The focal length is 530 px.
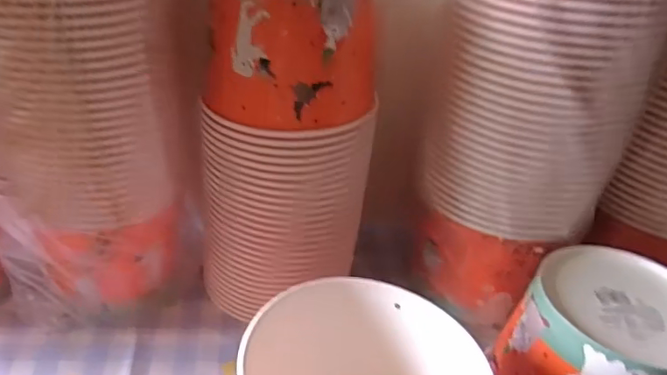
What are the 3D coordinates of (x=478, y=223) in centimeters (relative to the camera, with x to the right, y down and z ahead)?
(12.8, 3.4, 49.9)

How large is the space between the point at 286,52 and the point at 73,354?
0.352m

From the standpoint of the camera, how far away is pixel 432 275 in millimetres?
569

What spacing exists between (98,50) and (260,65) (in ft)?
0.391

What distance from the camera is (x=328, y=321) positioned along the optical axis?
41.5cm

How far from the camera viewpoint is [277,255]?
1.657 feet

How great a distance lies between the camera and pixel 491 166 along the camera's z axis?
18.38 inches

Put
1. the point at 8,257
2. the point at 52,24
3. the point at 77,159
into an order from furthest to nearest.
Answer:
the point at 8,257
the point at 77,159
the point at 52,24

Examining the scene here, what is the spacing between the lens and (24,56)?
1.163 ft

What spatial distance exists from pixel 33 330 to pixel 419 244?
40.6 cm

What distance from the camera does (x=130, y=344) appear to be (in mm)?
500

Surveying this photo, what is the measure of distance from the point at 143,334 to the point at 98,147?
0.210 meters

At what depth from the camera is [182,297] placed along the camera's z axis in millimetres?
555

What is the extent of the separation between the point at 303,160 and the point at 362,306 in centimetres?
12.9

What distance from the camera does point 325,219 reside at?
51.1 cm

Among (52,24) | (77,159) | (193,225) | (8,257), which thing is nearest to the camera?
(52,24)

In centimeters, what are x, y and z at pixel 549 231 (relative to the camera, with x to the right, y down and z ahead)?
(18.5, 3.9, 49.0)

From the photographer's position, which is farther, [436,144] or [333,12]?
[436,144]

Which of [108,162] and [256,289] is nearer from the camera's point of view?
[108,162]

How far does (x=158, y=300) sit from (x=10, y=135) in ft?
0.744

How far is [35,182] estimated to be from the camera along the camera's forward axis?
39.6 cm

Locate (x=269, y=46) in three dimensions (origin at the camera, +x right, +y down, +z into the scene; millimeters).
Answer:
(-50, -105, 398)

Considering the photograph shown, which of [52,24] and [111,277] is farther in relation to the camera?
[111,277]
